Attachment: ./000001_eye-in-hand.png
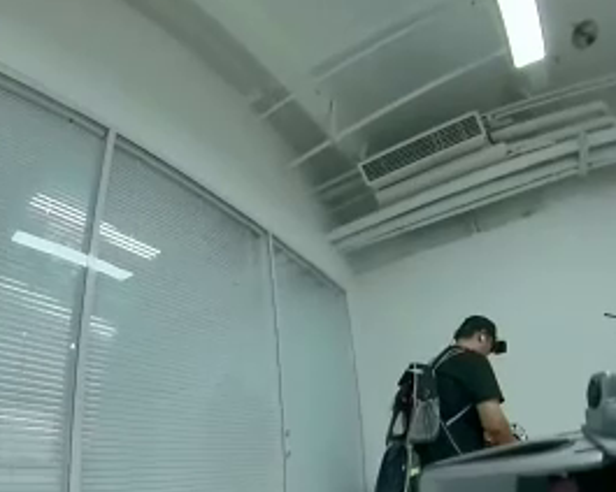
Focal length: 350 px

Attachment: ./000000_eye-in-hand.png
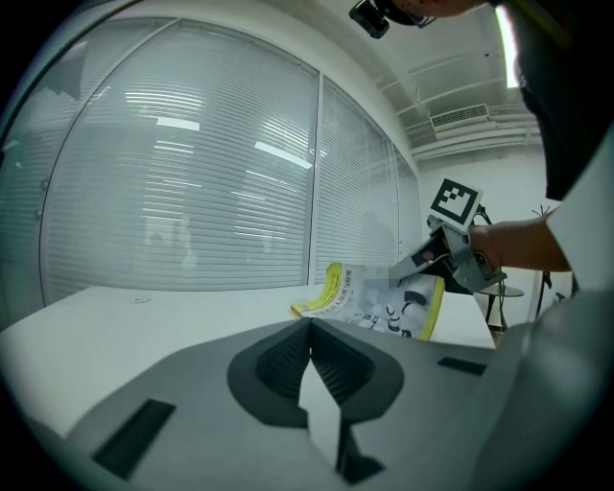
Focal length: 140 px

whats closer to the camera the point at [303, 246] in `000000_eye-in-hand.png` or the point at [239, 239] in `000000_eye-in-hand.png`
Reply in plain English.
That's the point at [239, 239] in `000000_eye-in-hand.png`.
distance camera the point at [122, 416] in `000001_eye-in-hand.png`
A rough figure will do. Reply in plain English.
Depth: 0.8 m.
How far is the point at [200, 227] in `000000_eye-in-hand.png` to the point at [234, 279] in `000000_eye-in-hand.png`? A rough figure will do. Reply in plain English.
Around 0.2 m, point to point.
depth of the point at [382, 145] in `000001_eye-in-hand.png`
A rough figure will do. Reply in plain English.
The point at [382, 145] in `000001_eye-in-hand.png` sits about 2.9 m away.
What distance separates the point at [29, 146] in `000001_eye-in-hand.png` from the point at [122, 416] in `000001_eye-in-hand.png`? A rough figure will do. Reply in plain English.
About 0.9 m apart.
